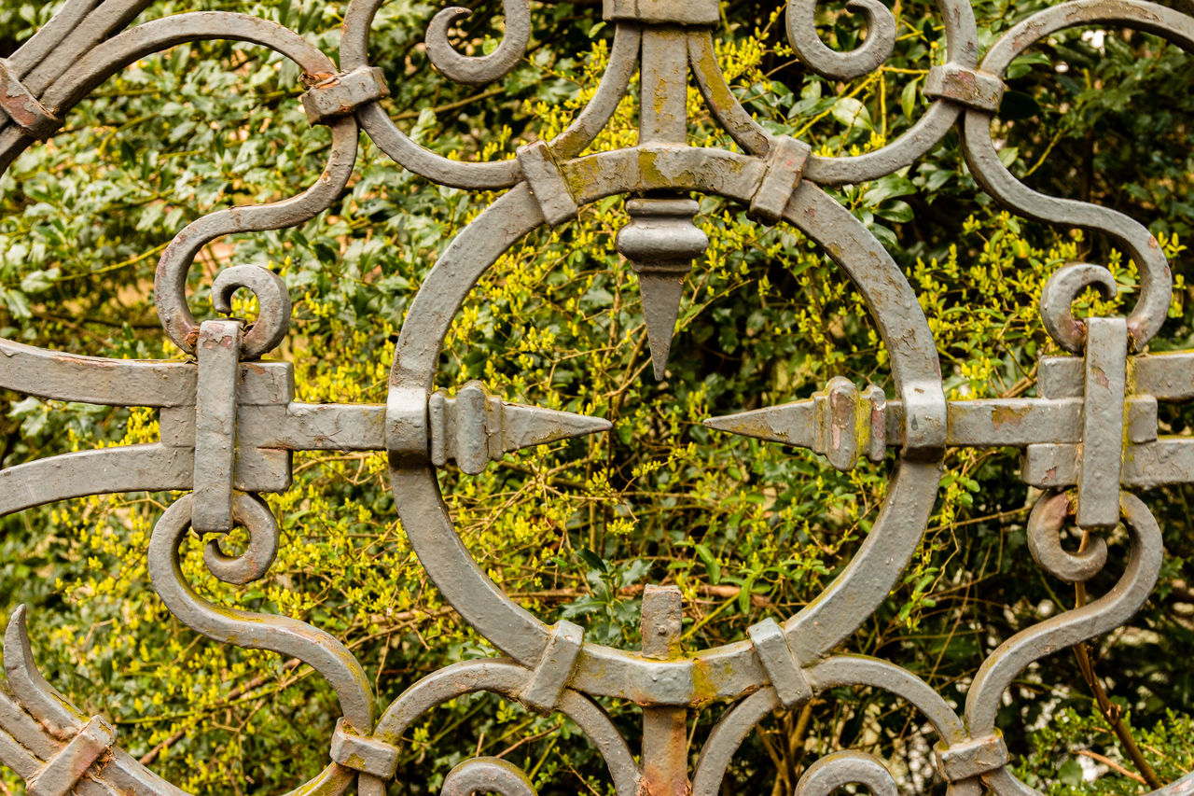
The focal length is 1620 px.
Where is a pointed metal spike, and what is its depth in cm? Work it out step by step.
Position in the image: (775, 424)
Opposite edges: (704, 422), (819, 425)
Size in pixels = sqrt((819 - 704)^2 + (425 - 422)^2) = 115 px
True size: about 6.4 cm
Distance = focal length * true size / size in pixels = 1620 * 6.4 / 115 = 90.2 cm
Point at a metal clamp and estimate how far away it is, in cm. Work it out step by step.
Position in the image: (1103, 424)
Opposite edges: (1097, 526), (1109, 318)
Size in pixels = sqrt((1109 - 1097)^2 + (526 - 318)^2) = 208 px
True size: about 11.6 cm
Distance = focal length * true size / size in pixels = 1620 * 11.6 / 208 = 90.3 cm
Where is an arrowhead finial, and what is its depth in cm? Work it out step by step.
Position in the image: (660, 263)
Opposite edges: (660, 380), (663, 199)
Size in pixels = sqrt((663 - 660)^2 + (380 - 199)^2) = 181 px
True size: about 10.1 cm
Distance = focal length * true size / size in pixels = 1620 * 10.1 / 181 = 90.4 cm
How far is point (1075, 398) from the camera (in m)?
0.91
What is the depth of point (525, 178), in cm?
89.3
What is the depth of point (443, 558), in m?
0.90
